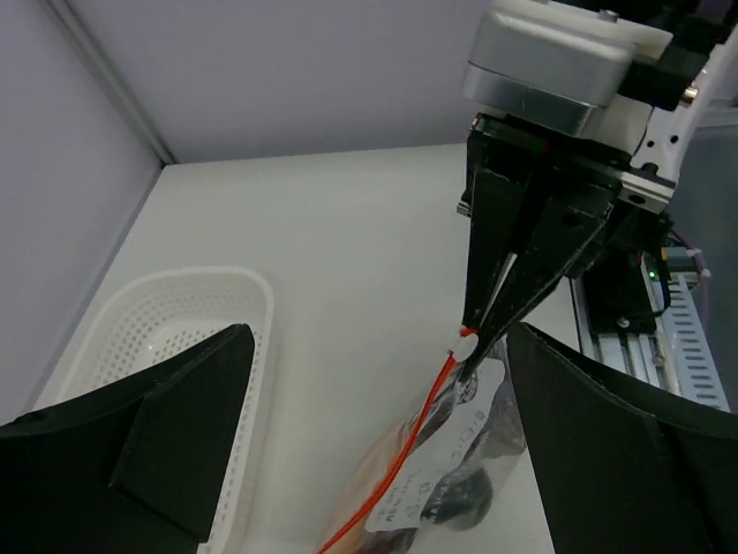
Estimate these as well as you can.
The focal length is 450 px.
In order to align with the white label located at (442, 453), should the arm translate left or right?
Right
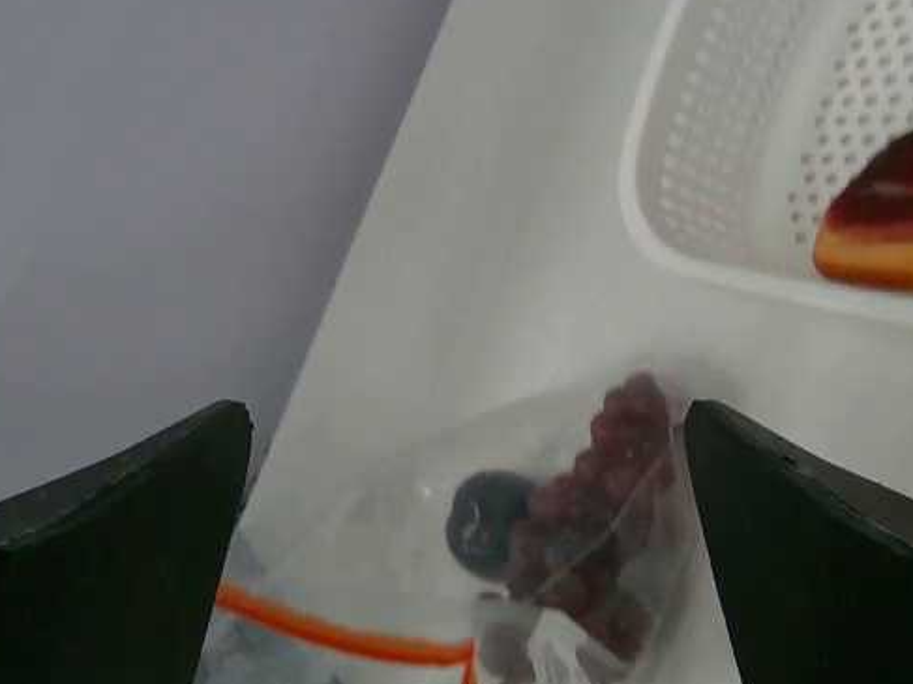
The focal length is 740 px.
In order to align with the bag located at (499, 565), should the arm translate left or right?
Right
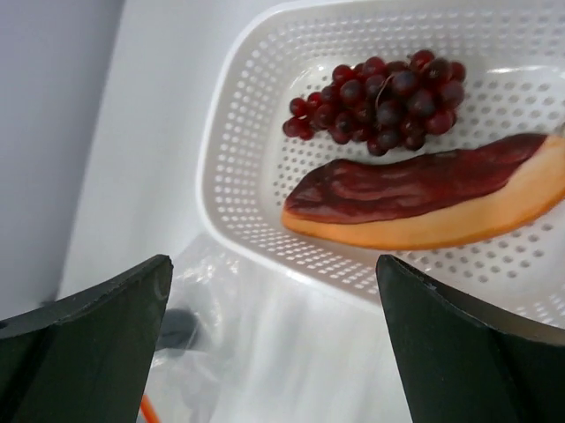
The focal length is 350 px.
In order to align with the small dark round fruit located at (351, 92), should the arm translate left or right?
Right
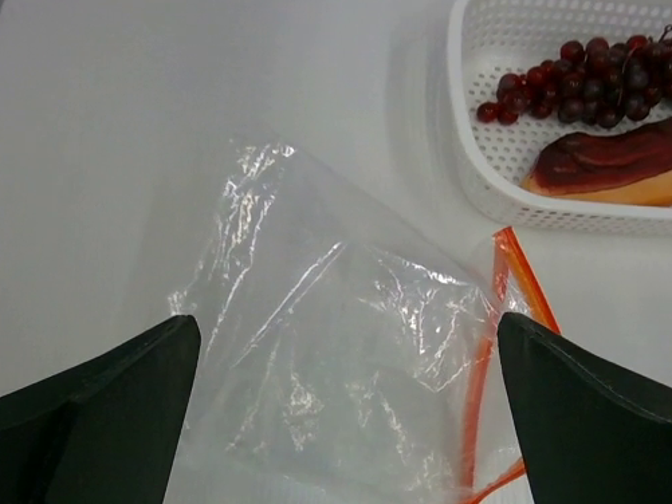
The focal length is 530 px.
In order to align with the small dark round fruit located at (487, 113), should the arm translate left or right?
Right
